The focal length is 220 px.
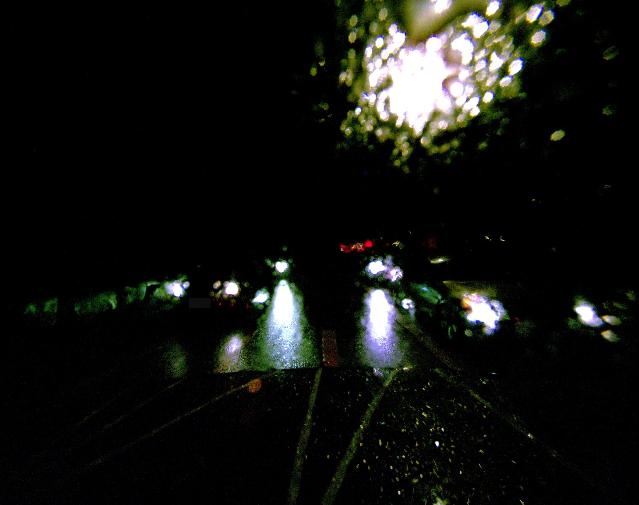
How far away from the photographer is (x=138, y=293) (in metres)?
7.00

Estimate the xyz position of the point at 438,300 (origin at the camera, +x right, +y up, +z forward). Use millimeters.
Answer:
(2152, -826, 4095)

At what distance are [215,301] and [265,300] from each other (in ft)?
10.7

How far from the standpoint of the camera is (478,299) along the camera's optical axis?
3.57 metres

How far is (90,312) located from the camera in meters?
5.54

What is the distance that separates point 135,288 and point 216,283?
3505mm

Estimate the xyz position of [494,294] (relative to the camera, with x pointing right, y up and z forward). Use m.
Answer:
(2.95, -0.66, 3.80)

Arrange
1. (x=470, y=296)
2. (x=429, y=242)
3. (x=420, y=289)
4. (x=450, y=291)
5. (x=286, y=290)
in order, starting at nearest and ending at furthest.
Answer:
1. (x=470, y=296)
2. (x=450, y=291)
3. (x=420, y=289)
4. (x=286, y=290)
5. (x=429, y=242)

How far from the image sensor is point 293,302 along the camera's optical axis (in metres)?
7.69

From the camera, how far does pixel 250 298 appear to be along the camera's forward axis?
632cm

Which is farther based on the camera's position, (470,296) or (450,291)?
(450,291)

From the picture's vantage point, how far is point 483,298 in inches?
145

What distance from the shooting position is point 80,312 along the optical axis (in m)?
5.34

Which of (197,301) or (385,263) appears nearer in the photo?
(197,301)

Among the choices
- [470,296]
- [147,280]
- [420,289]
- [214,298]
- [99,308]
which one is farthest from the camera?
[147,280]

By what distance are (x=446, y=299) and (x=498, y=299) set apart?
2.38 ft

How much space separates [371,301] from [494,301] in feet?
14.0

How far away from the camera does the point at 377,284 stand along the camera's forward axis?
11.2 metres

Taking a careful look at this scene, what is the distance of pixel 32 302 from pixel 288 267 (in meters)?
10.8

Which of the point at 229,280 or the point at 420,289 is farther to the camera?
the point at 229,280

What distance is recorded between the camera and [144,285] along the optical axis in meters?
7.33

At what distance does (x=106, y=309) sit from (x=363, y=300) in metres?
7.37

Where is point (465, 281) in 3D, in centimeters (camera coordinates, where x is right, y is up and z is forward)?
(330, -61, 511)
